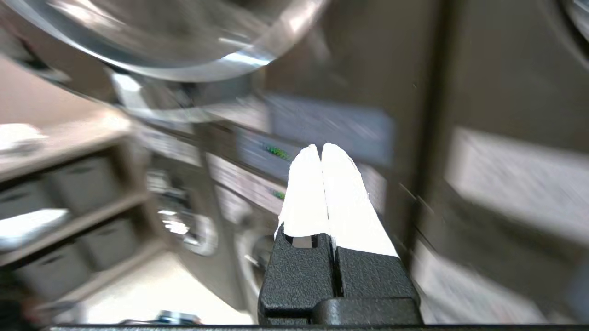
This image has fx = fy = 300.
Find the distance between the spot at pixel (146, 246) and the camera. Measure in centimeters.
193.9 centimeters
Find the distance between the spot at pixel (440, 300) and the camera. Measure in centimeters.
56.8 centimeters
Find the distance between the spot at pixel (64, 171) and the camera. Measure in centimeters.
150.4 centimeters
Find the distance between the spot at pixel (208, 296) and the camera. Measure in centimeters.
160.6 centimeters
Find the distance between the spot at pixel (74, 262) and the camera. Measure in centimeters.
166.9 centimeters
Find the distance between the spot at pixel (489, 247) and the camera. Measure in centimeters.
44.9 centimeters
